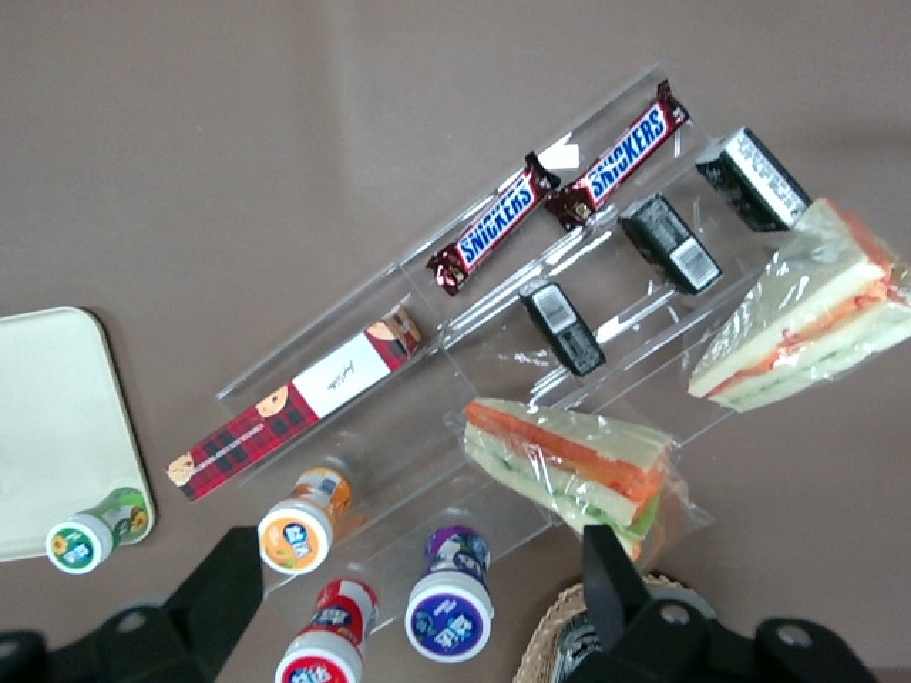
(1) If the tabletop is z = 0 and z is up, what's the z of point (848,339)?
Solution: around 0.226 m
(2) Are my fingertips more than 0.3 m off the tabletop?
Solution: yep
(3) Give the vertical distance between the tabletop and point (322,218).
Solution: around 0.000 m
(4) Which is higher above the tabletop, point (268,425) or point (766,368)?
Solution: point (766,368)
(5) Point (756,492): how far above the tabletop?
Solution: around 0.000 m
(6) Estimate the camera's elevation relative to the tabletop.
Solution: around 0.537 m
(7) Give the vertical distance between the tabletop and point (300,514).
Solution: around 0.165 m
